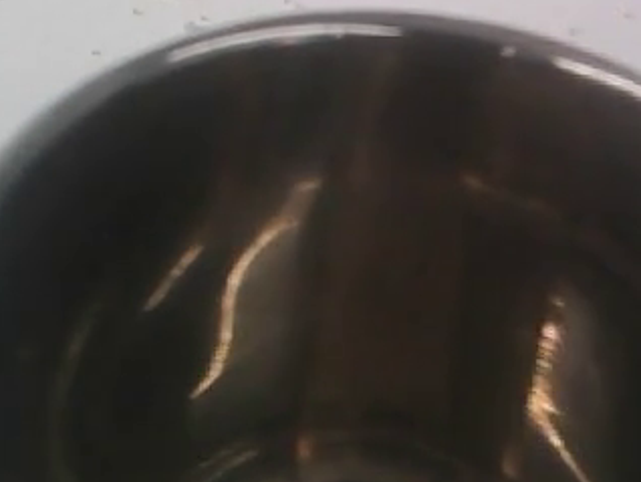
For the log: distance between the point at (498, 351) and the point at (510, 119) in centimeters? Format: JSON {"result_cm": 3.1}
Taking the point at (498, 351) as the reference, how far behind it is the point at (45, 39) in depth in centimeters? Format: JSON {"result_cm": 10.9}
Work out how far the point at (85, 117) is from the camera's viewpoint. Answer in centimeters. Format: JSON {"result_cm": 8.9}
What depth would a depth sensor at the camera report for the point at (510, 119) in centimeters? Format: JSON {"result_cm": 9.9}
how far away is the point at (337, 134) from the camera in this shot
Answer in centimeters. Format: JSON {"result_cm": 10.5}
camera to the point at (172, 216) distance pls
Answer in centimeters. Format: JSON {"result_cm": 10.2}
In this picture, how far from the camera is the point at (67, 234) in centimeters? Format: JSON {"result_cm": 9.1}
